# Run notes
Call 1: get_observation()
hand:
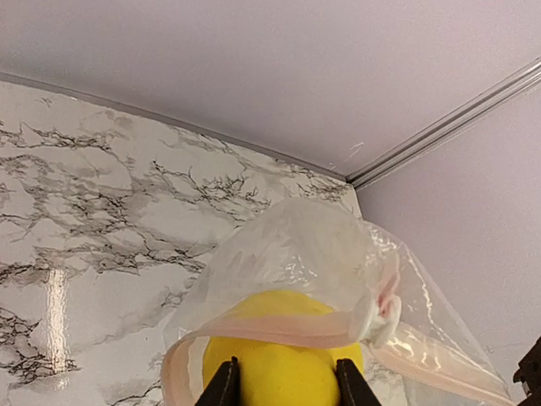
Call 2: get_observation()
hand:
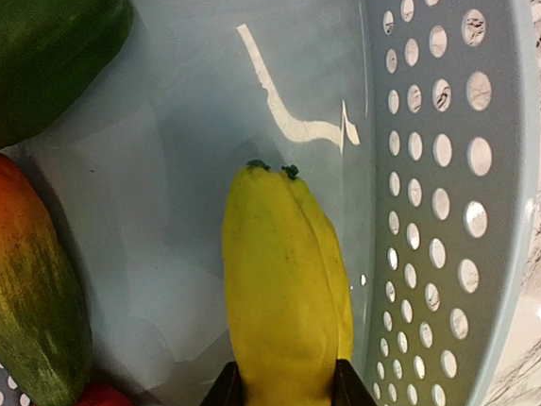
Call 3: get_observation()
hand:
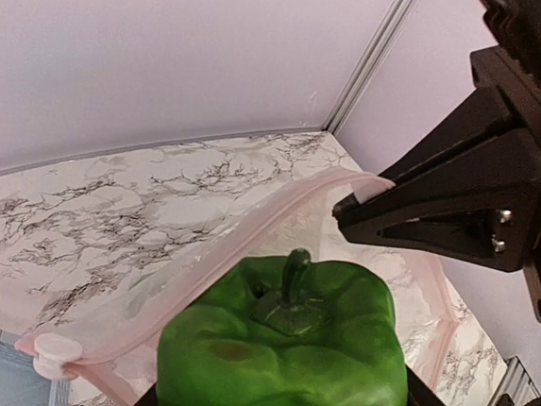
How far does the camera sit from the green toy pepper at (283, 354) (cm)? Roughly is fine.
7 cm
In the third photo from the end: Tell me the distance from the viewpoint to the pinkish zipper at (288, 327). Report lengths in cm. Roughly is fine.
10 cm
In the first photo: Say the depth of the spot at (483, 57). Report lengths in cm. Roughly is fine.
43 cm
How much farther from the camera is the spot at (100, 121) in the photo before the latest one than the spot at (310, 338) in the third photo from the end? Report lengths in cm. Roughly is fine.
3 cm
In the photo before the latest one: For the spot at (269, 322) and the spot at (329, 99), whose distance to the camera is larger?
The spot at (329, 99)
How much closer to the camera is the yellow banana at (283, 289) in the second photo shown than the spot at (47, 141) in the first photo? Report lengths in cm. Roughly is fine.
24 cm
